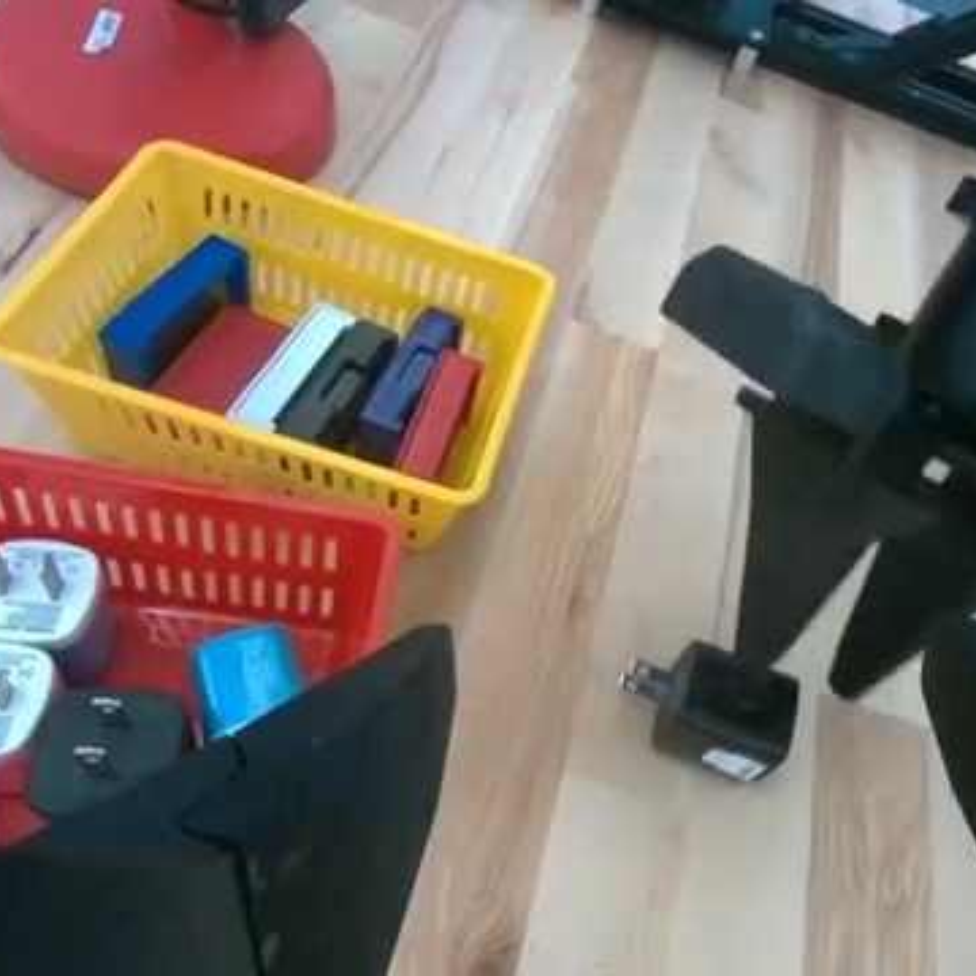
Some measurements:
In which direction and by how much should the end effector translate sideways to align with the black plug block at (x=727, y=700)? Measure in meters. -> right: 0.023 meters
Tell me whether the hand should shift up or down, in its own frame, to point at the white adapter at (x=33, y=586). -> down
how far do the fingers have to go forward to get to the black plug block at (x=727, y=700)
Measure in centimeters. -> approximately 14.3 centimeters
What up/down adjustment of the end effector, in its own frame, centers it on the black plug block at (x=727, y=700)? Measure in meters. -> down: 0.101 meters
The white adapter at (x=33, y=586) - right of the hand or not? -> no
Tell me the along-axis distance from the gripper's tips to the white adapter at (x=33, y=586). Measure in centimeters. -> approximately 11.5 centimeters
